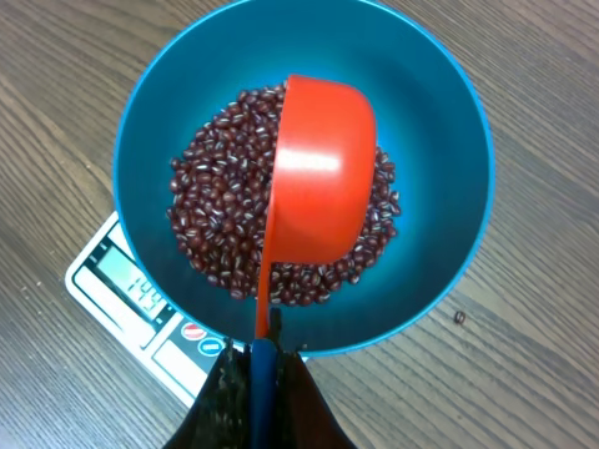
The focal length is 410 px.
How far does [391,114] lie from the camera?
231 mm

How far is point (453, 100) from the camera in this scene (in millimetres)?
192

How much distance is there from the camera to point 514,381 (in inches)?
10.50

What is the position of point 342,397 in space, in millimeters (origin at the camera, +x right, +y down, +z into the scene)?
(27, 111, 261)

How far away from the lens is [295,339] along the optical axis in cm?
18.4

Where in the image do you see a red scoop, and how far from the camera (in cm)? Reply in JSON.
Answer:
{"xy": [320, 164], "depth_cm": 11.8}

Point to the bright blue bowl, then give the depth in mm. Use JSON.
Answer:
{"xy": [451, 164], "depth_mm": 203}

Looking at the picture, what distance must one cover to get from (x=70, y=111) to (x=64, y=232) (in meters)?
0.089

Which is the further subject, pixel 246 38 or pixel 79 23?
pixel 79 23

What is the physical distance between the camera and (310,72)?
23.4 cm

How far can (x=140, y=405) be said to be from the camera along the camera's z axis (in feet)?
0.840

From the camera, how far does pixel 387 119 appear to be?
23.5 centimetres

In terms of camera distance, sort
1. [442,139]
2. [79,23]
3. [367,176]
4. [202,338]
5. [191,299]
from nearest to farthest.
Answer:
1. [367,176]
2. [191,299]
3. [442,139]
4. [202,338]
5. [79,23]

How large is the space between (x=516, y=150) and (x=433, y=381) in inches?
6.57

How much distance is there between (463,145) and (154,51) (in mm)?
229

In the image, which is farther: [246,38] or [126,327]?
[126,327]

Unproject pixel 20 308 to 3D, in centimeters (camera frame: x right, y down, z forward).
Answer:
(-19.0, 5.7, 26.2)

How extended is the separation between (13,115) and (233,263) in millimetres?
215

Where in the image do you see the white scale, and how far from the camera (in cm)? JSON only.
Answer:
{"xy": [115, 293], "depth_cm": 25.0}

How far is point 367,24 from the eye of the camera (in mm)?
197
